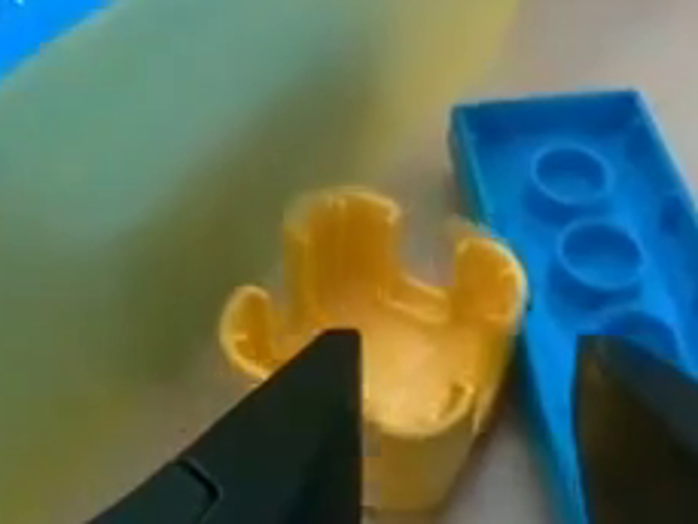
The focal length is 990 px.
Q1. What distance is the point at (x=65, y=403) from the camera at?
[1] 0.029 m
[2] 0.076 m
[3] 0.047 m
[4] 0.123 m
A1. 4

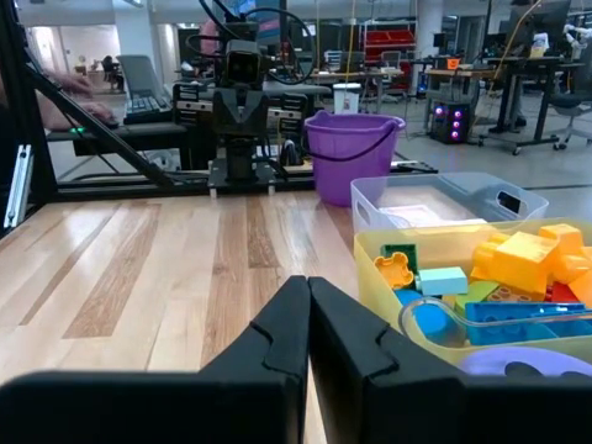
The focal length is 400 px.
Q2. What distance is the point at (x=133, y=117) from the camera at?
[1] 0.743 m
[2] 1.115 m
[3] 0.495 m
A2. 2

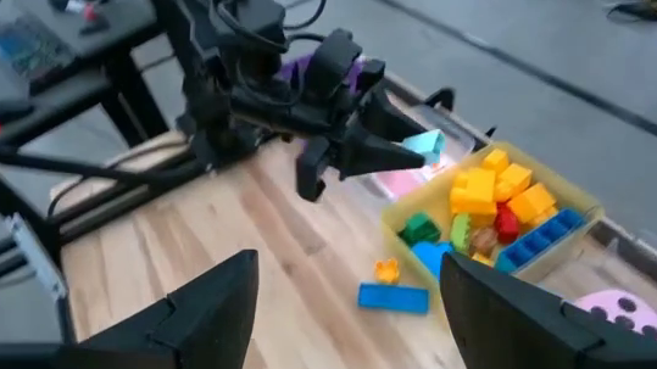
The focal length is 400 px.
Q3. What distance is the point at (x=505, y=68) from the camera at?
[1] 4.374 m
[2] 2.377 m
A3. 2

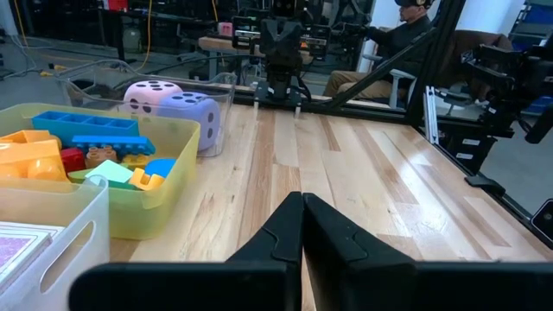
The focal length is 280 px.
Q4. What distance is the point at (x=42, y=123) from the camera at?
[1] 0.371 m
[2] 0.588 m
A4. 1

